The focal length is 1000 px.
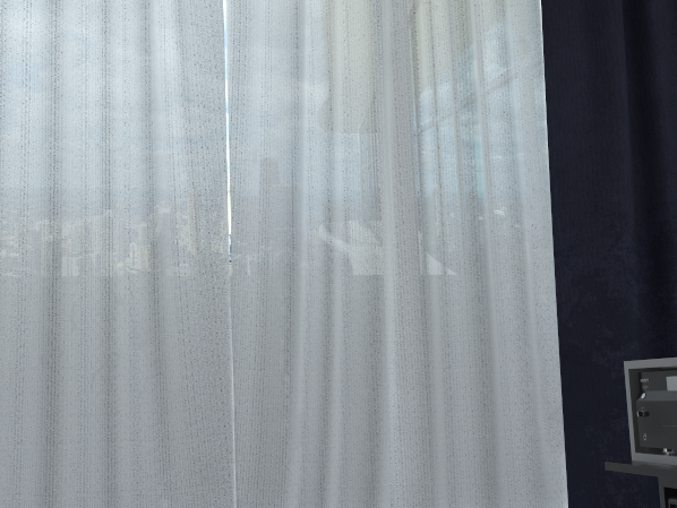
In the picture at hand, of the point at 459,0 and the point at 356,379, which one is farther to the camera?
the point at 459,0

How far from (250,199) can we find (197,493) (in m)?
0.76

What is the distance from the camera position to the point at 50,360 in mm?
2403

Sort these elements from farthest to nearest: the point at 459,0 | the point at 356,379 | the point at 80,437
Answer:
the point at 459,0 → the point at 356,379 → the point at 80,437

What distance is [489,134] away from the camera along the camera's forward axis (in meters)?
2.85

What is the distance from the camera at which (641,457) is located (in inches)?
75.2

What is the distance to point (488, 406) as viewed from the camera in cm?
265

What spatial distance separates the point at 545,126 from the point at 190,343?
45.7 inches

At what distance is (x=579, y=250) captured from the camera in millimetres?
2810

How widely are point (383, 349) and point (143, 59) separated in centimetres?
98

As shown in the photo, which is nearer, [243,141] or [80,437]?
[80,437]

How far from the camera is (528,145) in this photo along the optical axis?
2870 millimetres

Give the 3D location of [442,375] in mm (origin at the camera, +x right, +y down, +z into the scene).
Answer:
(275, 323, 2705)

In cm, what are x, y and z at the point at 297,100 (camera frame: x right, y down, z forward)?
(-11, -41, 263)

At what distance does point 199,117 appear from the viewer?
262cm

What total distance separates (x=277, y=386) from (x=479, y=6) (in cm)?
125

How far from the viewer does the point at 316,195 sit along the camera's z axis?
2.68 m

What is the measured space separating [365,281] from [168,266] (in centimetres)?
52

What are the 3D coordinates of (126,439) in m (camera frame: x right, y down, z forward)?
(-0.53, 0.46, 2.47)

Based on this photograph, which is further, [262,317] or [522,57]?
[522,57]

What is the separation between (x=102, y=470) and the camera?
2424mm

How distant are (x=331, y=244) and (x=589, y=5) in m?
1.07

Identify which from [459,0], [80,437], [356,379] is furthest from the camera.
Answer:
[459,0]
